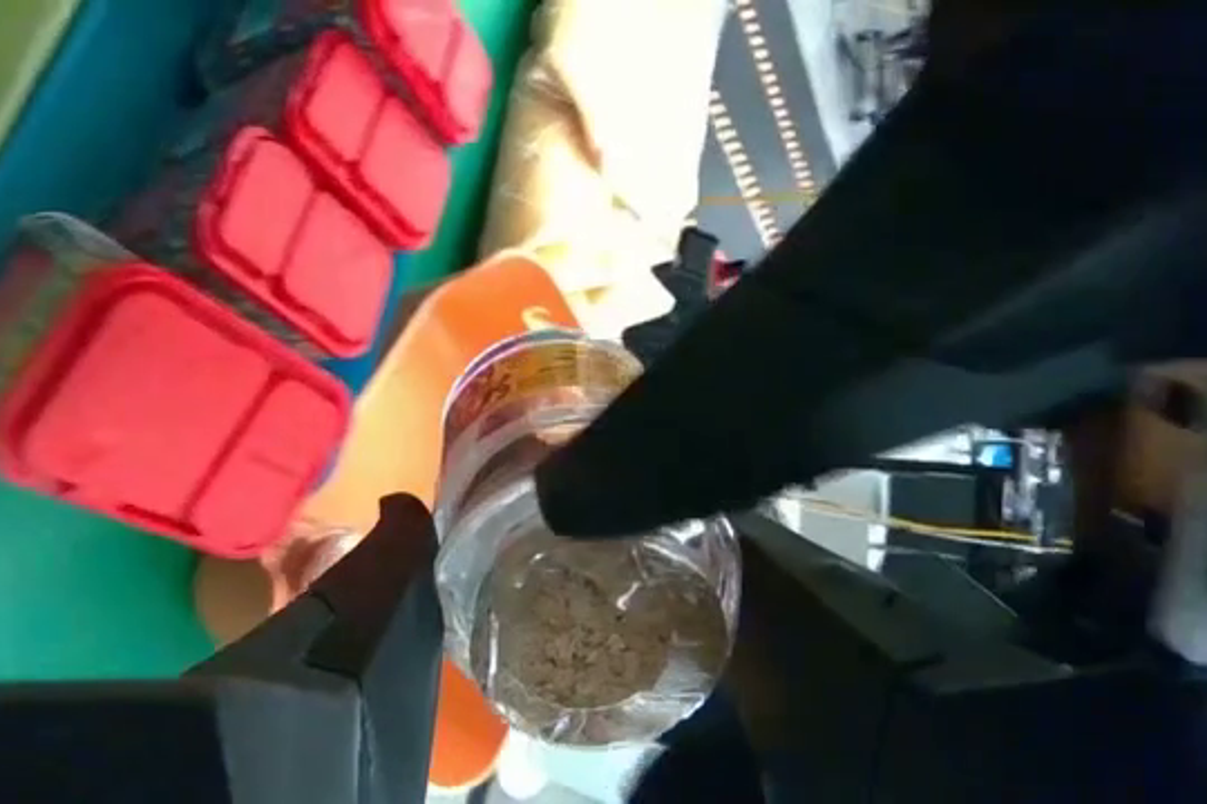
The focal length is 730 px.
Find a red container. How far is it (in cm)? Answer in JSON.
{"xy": [235, 222], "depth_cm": 19.5}
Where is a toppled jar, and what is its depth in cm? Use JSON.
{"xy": [586, 621], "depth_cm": 7.8}
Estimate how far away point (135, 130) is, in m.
0.26
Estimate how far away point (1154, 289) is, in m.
0.06
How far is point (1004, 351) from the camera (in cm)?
6.7
